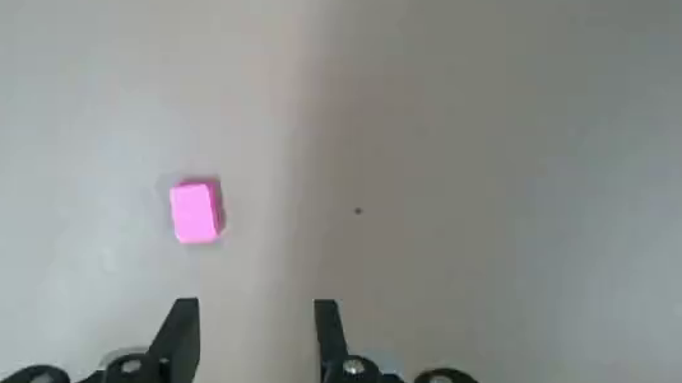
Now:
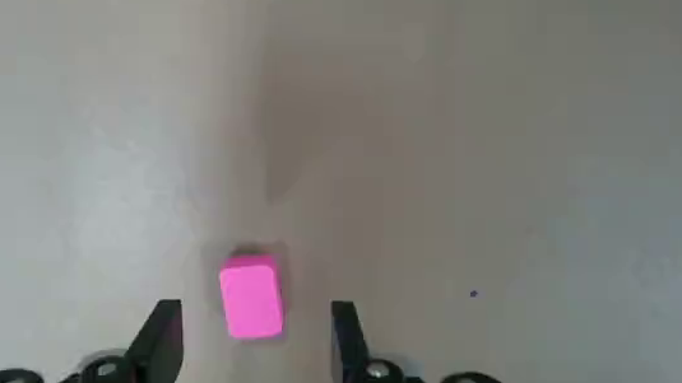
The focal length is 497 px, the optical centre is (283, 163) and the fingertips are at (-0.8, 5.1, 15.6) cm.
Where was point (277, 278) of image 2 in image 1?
[212, 195]
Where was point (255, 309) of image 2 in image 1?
[196, 218]
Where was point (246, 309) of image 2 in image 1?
[190, 219]
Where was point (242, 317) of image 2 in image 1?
[187, 225]
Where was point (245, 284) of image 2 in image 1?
[189, 200]
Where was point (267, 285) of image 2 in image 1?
[205, 200]
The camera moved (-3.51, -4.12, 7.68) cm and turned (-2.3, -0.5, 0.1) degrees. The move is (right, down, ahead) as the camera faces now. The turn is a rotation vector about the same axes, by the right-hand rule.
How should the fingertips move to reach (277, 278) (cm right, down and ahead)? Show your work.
Same point in image 1: (212, 195)
Lens distortion: small
With the camera's turn undone = (212, 195) rotated by (2.3, 0.5, -0.1) degrees = (217, 175)
Parallax in y = 175 - 278 = -103 px
Pixels from centre = 175 - 163 = 12 px
Depth = (focal length * move down - pixels from centre * move ahead) / parallax = (497 * (-4.12) - 12 * 7.68) / (-103) = (-2047.64 - 92.16) / (-103) = -2139.8 / (-103) = 20.8 cm
Right of the camera = (x - centre x) * depth / focal length = (277 - 283) * 20.8 / 497 = -0.3 cm
Down from the camera = (y - centre y) * depth / focal length = (278 - 163) * 20.8 / 497 = 4.8 cm
Offset = (right, down, depth) - fingertips = (-0.3, 4.8, 20.8) - (-0.8, 5.1, 15.6) = (0.5, -0.3, 5.2) cm
Is that point where the fingertips would close? no
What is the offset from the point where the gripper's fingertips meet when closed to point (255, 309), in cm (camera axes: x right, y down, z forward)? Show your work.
Same point in image 1: (196, 218)
Lens distortion: small
With the camera's turn undone = (196, 218) rotated by (2.3, 0.5, -0.1) degrees = (201, 198)
Parallax in y = 198 - 309 = -111 px
Pixels from centre = 198 - 163 = 35 px
Depth = (focal length * move down - pixels from centre * move ahead) / parallax = (497 * (-4.12) - 35 * 7.68) / (-111) = (-2047.64 - 268.8) / (-111) = -2316.44 / (-111) = 20.9 cm
Right of the camera = (x - centre x) * depth / focal length = (255 - 283) * 20.9 / 497 = -1.2 cm
Down from the camera = (y - centre y) * depth / focal length = (309 - 163) * 20.9 / 497 = 6.1 cm
Offset = (right, down, depth) - fingertips = (-1.2, 6.1, 20.9) - (-0.8, 5.1, 15.6) = (-0.4, 1.0, 5.3) cm
Is that point where the fingertips would close? no
